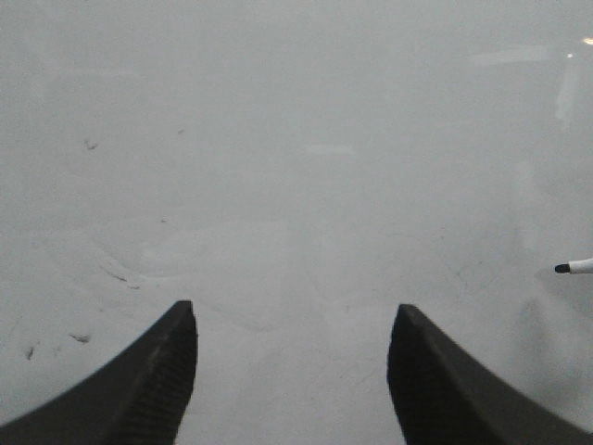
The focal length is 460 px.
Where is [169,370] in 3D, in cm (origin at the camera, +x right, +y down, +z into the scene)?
(-2.4, 3.1, 8.7)

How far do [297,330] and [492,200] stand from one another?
0.122m

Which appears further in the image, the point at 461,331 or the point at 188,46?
the point at 461,331

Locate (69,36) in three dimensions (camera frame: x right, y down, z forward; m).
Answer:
(-0.078, -0.057, 0.158)

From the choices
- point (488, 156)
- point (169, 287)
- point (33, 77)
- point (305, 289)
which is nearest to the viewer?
point (33, 77)

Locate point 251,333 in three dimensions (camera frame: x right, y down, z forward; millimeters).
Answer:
(-20, 58, 205)

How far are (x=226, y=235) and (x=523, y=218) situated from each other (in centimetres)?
16.5

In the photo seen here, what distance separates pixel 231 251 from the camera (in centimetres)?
19.3

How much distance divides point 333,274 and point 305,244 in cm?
2.2

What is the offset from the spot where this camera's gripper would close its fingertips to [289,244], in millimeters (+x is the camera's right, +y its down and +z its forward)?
(-3, -15, 86)

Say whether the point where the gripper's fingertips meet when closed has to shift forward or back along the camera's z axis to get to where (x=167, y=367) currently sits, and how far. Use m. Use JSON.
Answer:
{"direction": "back", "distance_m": 0.031}

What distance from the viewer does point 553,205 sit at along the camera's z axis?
259 millimetres

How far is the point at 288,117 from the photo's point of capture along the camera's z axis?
7.52 inches

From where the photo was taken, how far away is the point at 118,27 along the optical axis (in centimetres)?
16.3

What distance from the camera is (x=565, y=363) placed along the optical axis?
0.293 metres

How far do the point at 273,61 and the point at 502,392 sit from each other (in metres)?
0.146

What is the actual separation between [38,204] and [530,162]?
23.2 centimetres

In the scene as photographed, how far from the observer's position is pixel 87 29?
16.0 cm

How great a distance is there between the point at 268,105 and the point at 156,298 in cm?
9.1

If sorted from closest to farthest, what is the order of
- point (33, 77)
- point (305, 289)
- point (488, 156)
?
point (33, 77) → point (305, 289) → point (488, 156)

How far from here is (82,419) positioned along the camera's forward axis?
0.212 feet

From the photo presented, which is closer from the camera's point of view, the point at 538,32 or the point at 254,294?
the point at 254,294

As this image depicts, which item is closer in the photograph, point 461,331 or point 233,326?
point 233,326

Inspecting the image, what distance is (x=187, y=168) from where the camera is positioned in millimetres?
180

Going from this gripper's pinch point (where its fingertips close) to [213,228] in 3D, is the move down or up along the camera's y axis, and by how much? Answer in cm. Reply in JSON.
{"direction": "up", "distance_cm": 2.3}

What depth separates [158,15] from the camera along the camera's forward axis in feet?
0.548

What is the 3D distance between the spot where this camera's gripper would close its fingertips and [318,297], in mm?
98
